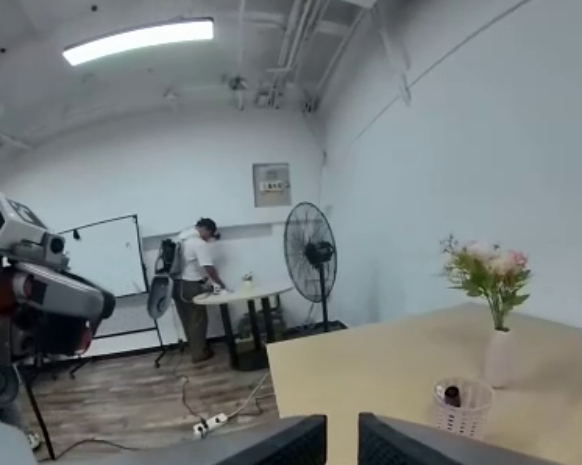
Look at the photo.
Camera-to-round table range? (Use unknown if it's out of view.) around 195 centimetres
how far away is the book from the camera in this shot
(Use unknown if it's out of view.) unknown
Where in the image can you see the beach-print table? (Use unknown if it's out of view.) unknown
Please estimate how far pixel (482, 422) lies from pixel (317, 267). around 170 centimetres
